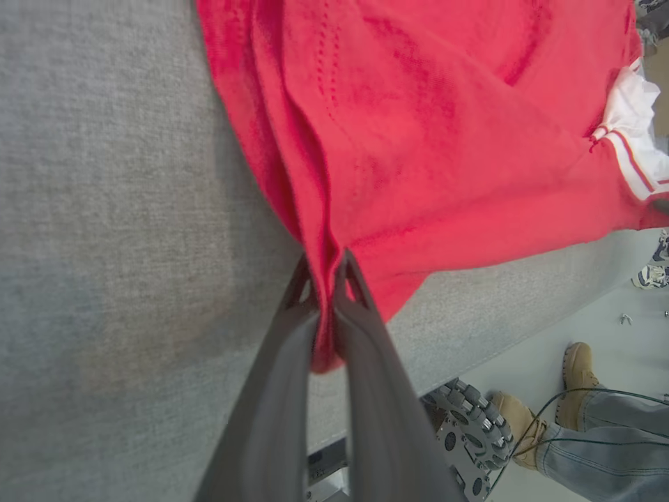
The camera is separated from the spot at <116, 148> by 8 cm.
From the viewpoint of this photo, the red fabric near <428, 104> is 14 cm away.
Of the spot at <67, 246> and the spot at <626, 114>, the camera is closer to the spot at <67, 246>.
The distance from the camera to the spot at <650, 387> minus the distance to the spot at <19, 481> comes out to 175 cm.
